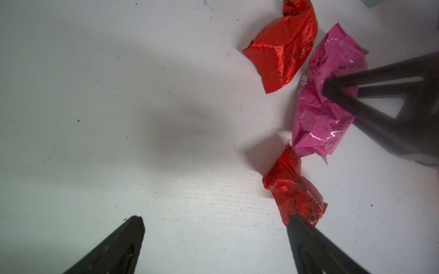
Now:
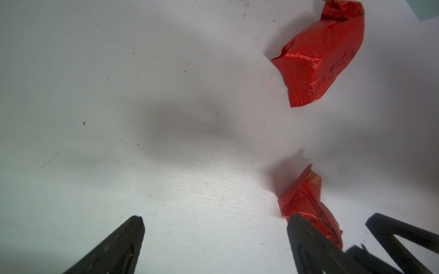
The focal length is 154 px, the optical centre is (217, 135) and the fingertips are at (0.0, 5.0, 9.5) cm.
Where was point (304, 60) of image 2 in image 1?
[268, 48]
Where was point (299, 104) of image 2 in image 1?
[272, 90]
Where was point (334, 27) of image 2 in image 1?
[290, 20]
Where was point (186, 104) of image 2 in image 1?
[167, 97]
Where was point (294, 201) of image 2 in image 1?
[274, 172]
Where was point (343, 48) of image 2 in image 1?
[300, 36]
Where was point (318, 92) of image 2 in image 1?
[286, 77]
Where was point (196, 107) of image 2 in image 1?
[177, 99]
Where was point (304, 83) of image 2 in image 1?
[273, 69]
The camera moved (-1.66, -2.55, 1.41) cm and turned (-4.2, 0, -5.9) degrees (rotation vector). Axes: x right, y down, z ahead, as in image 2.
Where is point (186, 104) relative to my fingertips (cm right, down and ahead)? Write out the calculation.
Same point in image 1: (167, 97)
Lens distortion: small
Without the rotation = (167, 97) rotated by (4.2, 0, 5.9) degrees = (171, 80)
Shift in y = 80 - 104 = -24 px
Pixels from centre = 80 - 135 = -55 px
Depth = (focal length · move down - pixels from centre · move ahead) / shift = (154 · (-2.55) - (-55) · 1.41) / (-24) = (-392.7 - (-77.55)) / (-24) = -315.15 / (-24) = 13.1 cm
Right of the camera ≈ -2.7 cm
Down from the camera ≈ -2.5 cm
Offset = (right, down, depth) - fingertips = (-2.7, -2.5, 13.1) - (0.0, 5.0, 9.5) = (-2.7, -7.5, 3.6) cm
If I closed now, would that point be between the fingertips? no
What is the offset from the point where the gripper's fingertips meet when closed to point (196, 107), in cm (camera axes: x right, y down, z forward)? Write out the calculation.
Same point in image 1: (177, 99)
Lens distortion: small
Without the rotation = (177, 99) rotated by (4.2, 0, 5.9) degrees = (181, 83)
Shift in y = 83 - 107 = -24 px
Pixels from centre = 83 - 135 = -52 px
Depth = (focal length · move down - pixels from centre · move ahead) / shift = (154 · (-2.55) - (-52) · 1.41) / (-24) = (-392.7 - (-73.32)) / (-24) = -319.38 / (-24) = 13.3 cm
Right of the camera = (x - centre x) · depth / focal length = (196 - 217) · 13.3 / 154 = -1.8 cm
Down from the camera = (y - centre y) · depth / focal length = (107 - 135) · 13.3 / 154 = -2.4 cm
Offset = (right, down, depth) - fingertips = (-1.8, -2.4, 13.3) - (0.0, 5.0, 9.5) = (-1.8, -7.4, 3.8) cm
If I closed now, would that point be between the fingertips? no
